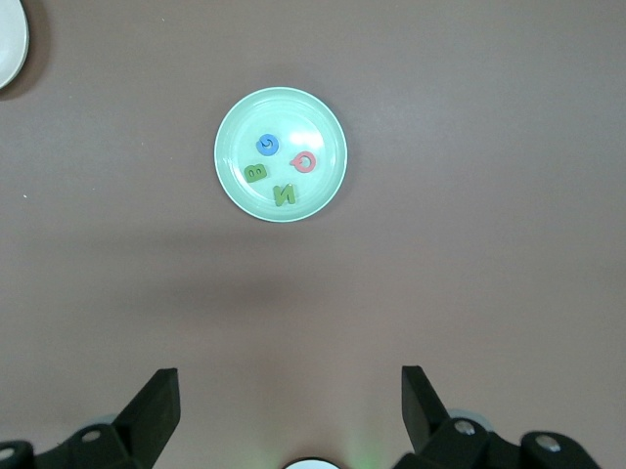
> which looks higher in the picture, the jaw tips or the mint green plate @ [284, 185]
the mint green plate @ [284, 185]
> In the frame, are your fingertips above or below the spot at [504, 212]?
below
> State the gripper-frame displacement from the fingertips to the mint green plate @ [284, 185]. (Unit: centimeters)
left by 3.3 cm, up by 8.9 cm and forward by 44.0 cm
